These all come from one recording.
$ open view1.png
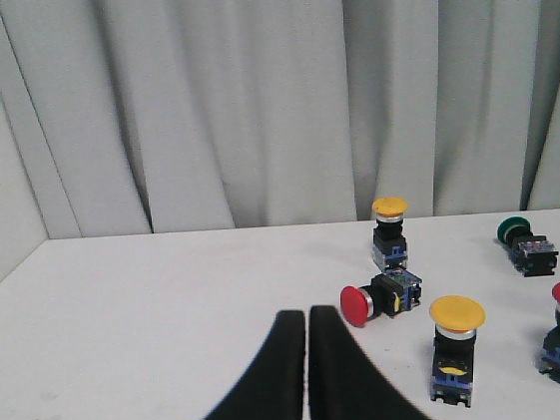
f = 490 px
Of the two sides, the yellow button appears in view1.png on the right.
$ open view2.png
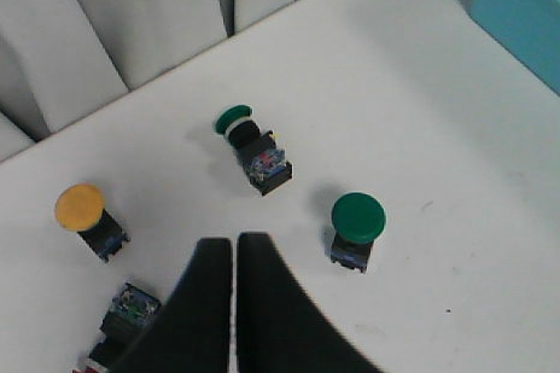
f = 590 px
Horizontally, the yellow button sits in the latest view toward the left.
